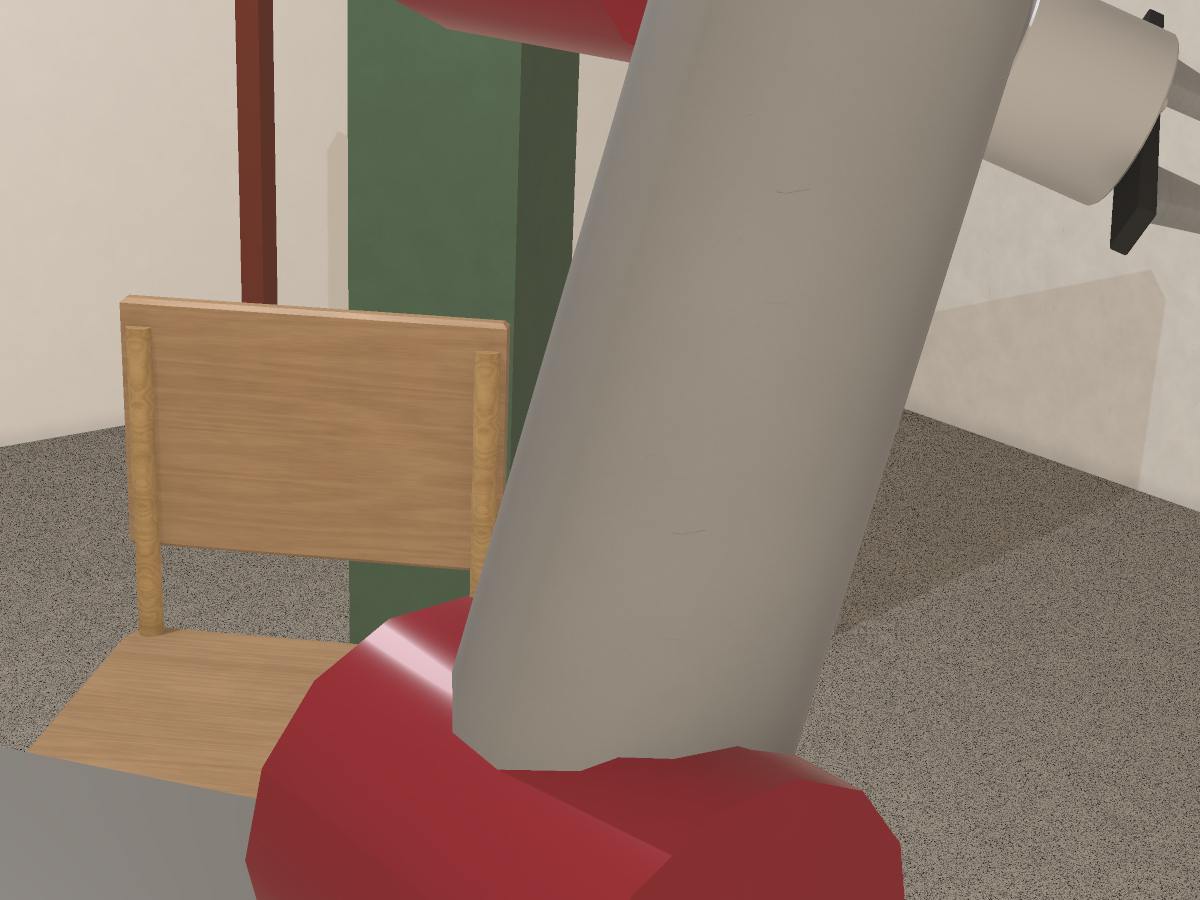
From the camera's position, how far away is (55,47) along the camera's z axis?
12.625 feet

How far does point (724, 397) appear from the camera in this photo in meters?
0.382

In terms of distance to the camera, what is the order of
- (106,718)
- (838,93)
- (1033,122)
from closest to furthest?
(838,93) < (1033,122) < (106,718)

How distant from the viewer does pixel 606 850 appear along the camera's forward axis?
0.371 meters

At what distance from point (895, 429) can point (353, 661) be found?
0.142 meters

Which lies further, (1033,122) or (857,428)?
(1033,122)

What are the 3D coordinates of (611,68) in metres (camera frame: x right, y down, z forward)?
(0.030, -1.001, 4.797)

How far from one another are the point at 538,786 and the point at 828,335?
11.4cm

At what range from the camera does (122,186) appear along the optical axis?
4.030 meters

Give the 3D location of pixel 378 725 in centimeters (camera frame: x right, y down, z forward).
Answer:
(-5.1, 6.4, 42.3)

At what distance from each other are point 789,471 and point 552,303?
2622 mm

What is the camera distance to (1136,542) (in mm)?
3757

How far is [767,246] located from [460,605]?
0.136m

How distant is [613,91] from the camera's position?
4823 millimetres

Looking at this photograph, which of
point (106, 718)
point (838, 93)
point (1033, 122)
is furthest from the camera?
point (106, 718)

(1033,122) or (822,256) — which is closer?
(822,256)

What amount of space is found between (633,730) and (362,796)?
69 mm

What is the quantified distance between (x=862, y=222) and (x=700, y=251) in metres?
0.034

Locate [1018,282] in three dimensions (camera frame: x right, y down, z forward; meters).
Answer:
(0.966, -0.387, 4.221)

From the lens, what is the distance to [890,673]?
3122 mm

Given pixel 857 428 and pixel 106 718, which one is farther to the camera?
pixel 106 718

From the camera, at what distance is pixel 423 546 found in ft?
6.599

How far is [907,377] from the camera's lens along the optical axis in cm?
40.3
